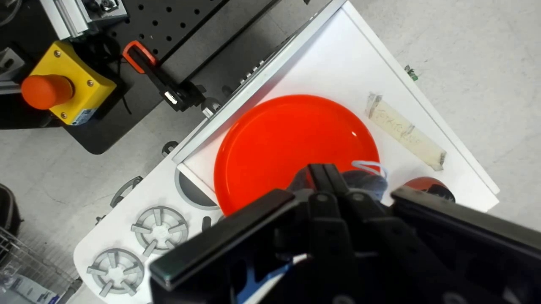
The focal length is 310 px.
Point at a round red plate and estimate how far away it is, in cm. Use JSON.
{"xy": [299, 131], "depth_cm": 34.0}
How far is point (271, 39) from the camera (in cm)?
106.2
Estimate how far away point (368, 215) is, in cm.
11.2
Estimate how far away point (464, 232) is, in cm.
10.3
